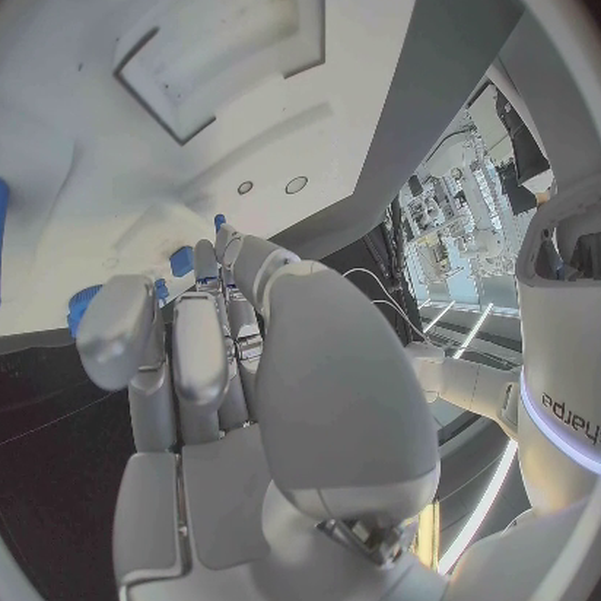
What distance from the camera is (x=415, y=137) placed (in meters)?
0.185

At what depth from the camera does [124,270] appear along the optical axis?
0.136 metres

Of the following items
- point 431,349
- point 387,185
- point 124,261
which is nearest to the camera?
point 124,261

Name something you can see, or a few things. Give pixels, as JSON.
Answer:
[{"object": "board", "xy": [72, 117]}]

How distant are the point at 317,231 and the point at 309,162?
21.0 cm

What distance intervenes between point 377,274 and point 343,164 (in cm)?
61.1

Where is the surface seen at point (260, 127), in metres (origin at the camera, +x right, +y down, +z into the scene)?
(-0.022, -0.080, 0.096)

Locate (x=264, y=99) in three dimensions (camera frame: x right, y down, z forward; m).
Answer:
(-0.017, -0.083, 0.081)

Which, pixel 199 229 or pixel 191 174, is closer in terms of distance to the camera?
pixel 191 174

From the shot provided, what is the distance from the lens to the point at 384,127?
14.8 cm

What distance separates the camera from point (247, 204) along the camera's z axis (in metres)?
0.161

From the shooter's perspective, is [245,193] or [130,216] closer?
[130,216]

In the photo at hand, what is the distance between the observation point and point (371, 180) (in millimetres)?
250

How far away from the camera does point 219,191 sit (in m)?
0.128

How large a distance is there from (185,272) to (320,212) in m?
0.197

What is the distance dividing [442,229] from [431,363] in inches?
125.77

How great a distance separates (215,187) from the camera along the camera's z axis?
0.399ft

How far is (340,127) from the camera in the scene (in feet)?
0.420
